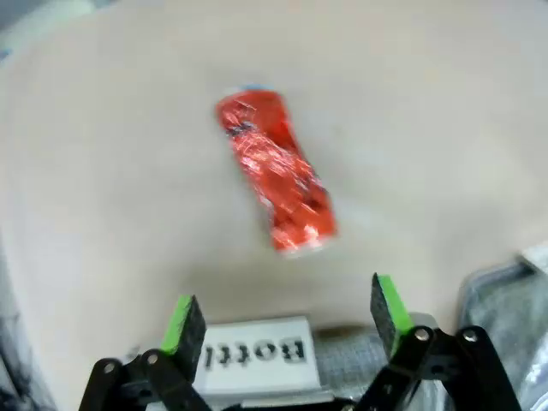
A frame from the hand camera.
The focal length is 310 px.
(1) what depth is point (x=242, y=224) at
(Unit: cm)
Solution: 26.1 cm
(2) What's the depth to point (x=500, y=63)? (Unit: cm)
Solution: 26.9 cm
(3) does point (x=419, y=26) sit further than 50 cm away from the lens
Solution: no
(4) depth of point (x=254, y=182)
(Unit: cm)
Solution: 22.9 cm
